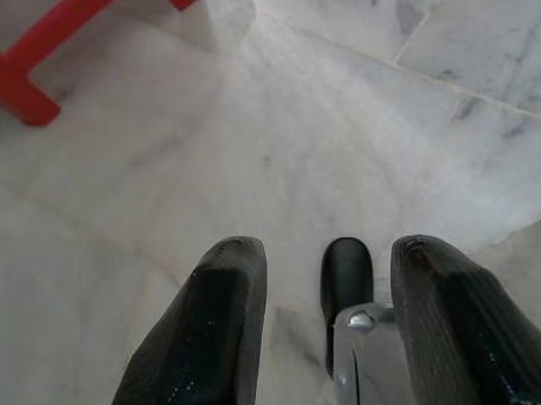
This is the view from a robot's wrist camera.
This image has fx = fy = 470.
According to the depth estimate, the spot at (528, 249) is 0.629 meters from the camera.
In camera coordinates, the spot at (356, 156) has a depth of 0.670 meters.
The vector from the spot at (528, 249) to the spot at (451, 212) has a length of 0.116 meters.
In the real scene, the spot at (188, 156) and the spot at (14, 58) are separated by 0.257 meters, point to point.
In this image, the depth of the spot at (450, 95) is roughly 0.664 meters.
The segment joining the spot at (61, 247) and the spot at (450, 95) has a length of 0.617 meters.
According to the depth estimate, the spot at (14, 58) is 0.651 meters from the camera.
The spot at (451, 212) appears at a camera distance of 0.645 meters.
